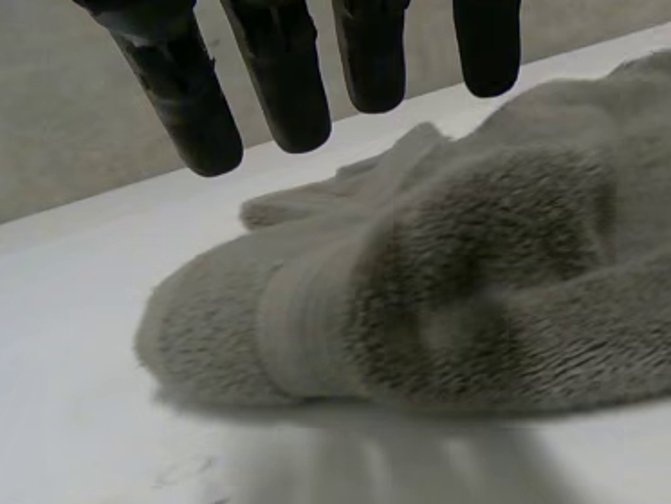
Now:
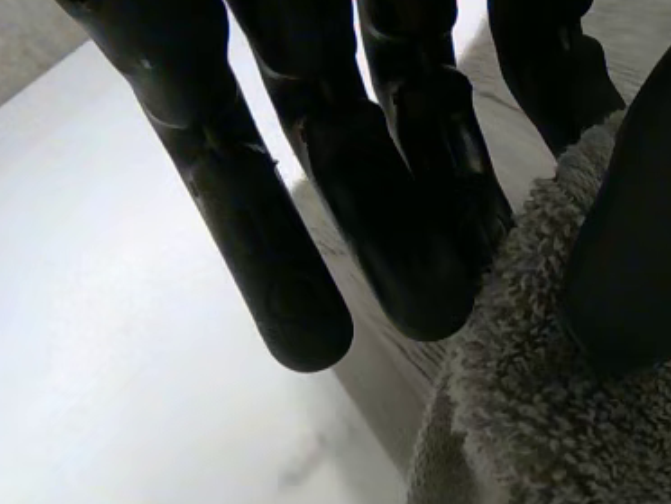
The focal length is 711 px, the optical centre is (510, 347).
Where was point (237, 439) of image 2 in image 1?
[20, 497]
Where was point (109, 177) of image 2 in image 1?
[100, 274]
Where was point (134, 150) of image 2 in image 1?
[133, 260]
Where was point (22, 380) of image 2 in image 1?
out of view
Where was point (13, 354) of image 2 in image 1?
out of view
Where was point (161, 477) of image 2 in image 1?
out of view
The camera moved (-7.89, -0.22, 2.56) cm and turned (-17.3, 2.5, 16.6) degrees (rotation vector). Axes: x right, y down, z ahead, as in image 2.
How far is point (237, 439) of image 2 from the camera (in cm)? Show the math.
Same point in image 1: (20, 497)
Lens distortion: small
Without the rotation = (20, 497) rotated by (17.3, -2.5, -16.6) degrees = (30, 420)
Parallax in x = 30 - 237 = -207 px
Pixels from centre = 30 - 510 = -480 px
Depth = (focal length * move right - pixels from centre * move ahead) / parallax = (711 * (-7.89) - (-480) * 2.56) / (-207) = (-5609.79 - (-1228.8)) / (-207) = -4380.99 / (-207) = 21.2 cm
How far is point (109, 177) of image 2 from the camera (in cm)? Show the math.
Same point in image 1: (100, 274)
Lens distortion: small
Without the rotation = (100, 274) rotated by (17.3, -2.5, -16.6) degrees = (-3, 182)
Parallax in x = -3 - 109 = -112 px
Pixels from centre = -3 - 510 = -513 px
Depth = (focal length * move right - pixels from centre * move ahead) / parallax = (711 * (-7.89) - (-513) * 2.56) / (-112) = (-5609.79 - (-1313.28)) / (-112) = -4296.51 / (-112) = 38.4 cm
